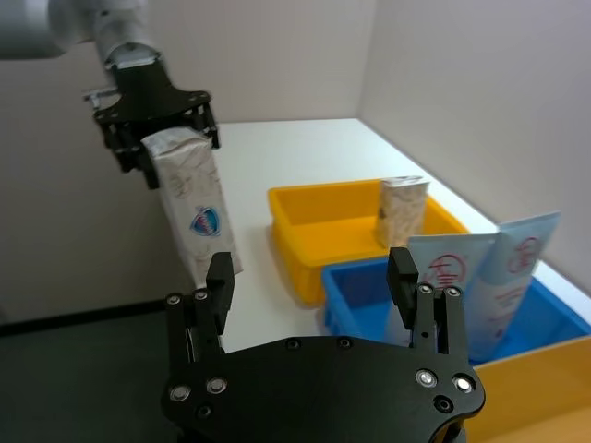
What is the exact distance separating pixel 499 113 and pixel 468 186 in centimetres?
15.4

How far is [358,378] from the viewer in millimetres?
106

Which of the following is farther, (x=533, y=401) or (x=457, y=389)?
(x=533, y=401)

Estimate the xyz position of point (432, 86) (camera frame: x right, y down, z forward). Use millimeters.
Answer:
(282, -278, 750)

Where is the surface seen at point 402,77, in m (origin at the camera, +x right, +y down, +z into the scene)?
(0.243, -0.329, 0.837)

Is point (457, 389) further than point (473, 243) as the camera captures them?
No

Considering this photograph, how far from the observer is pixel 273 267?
510 millimetres

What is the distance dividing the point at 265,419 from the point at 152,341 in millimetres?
1174

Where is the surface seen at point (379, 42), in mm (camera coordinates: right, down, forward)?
(205, -438, 891)

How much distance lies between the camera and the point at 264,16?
0.83 meters

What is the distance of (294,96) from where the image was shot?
96.4 cm

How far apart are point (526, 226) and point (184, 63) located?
0.80 meters

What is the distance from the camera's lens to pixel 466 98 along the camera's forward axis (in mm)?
674

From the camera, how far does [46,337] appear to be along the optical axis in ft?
3.71

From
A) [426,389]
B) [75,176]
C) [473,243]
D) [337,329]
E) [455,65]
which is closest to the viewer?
[426,389]

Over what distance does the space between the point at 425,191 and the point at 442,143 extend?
294 millimetres

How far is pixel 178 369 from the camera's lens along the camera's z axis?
11.2 cm

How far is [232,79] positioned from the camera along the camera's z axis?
35.24 inches

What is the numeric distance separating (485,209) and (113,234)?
956mm

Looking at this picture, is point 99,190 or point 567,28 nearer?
point 567,28

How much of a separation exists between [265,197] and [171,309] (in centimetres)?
52.3

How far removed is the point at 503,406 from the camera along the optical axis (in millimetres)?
300

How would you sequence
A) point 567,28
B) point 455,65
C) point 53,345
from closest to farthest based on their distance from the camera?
point 567,28 → point 455,65 → point 53,345
